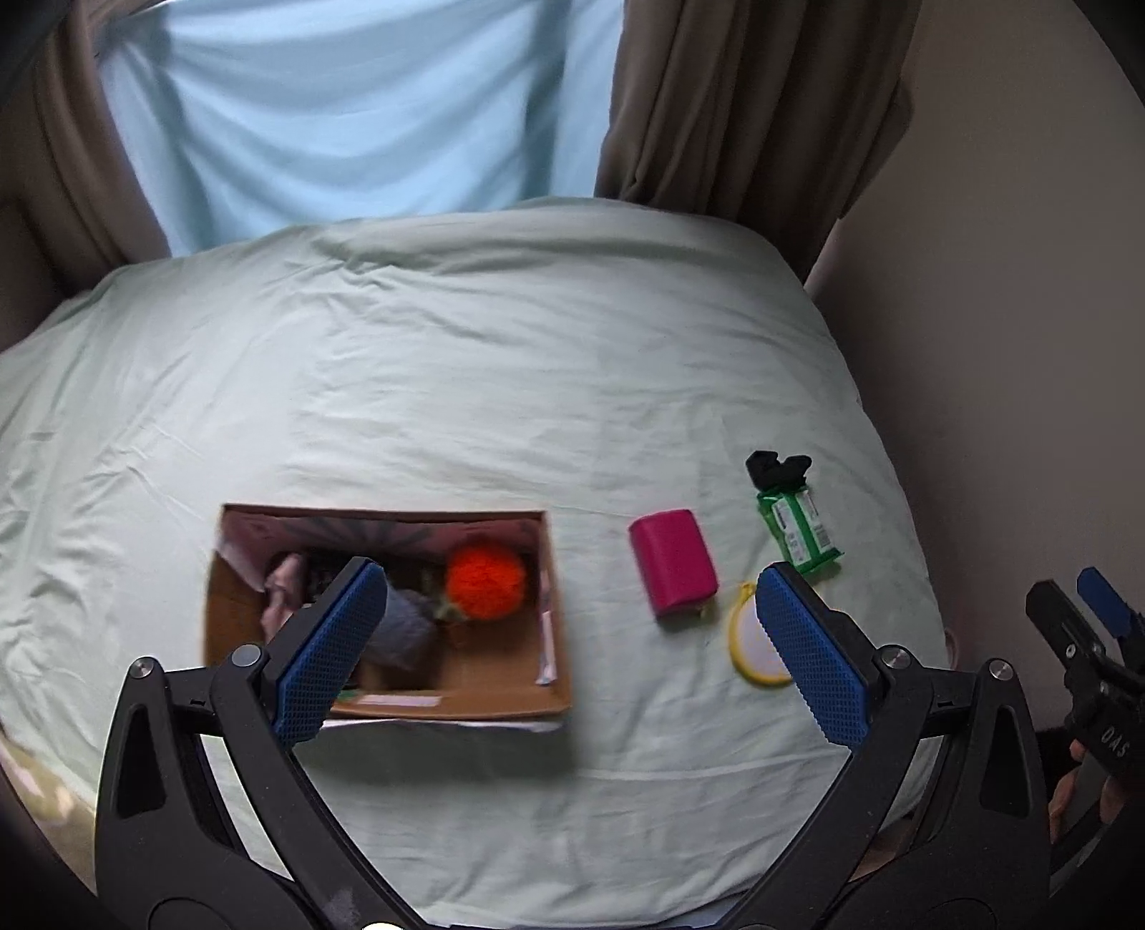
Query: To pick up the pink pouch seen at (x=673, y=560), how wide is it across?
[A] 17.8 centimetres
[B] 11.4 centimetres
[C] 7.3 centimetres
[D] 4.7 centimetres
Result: C
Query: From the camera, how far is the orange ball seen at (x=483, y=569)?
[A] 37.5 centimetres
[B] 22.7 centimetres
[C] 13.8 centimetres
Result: A
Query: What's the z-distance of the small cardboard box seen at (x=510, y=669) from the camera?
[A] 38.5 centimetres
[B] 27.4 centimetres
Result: A
